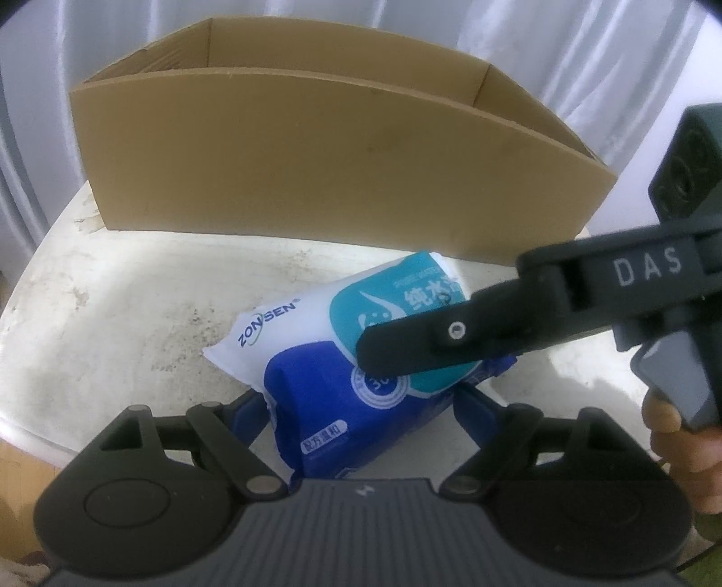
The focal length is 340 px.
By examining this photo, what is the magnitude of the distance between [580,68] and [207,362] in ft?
2.550

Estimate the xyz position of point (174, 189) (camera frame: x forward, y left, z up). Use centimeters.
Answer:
(19.8, 12.9, 8.2)

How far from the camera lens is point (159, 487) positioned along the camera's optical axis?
5.3cm

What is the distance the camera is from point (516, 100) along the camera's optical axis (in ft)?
1.016

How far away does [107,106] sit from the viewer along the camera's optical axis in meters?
0.135

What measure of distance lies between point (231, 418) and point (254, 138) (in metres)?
0.158

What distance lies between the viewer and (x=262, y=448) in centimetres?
15.9

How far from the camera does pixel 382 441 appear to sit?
12.6cm

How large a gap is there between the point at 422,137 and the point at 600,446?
0.599 feet

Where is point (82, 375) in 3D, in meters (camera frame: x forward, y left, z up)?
(0.159, 0.180, -0.043)

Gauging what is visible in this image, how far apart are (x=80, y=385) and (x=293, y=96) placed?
21.7 cm

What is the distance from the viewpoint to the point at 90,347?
0.559ft

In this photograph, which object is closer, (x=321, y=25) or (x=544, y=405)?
(x=544, y=405)

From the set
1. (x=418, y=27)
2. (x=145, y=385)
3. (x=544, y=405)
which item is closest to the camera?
(x=145, y=385)

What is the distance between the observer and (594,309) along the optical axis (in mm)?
66

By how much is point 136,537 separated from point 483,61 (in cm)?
53.9

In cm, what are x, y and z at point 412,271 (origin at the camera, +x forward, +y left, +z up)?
(15.9, -2.4, 1.7)

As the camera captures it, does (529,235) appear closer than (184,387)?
No

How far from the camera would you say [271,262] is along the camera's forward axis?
9.66 inches

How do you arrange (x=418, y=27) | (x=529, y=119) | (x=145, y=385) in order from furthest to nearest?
1. (x=418, y=27)
2. (x=529, y=119)
3. (x=145, y=385)

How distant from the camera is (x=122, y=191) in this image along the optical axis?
0.191 m

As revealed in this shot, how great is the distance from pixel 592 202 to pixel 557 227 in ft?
0.133

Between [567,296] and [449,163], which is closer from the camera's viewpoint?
[567,296]
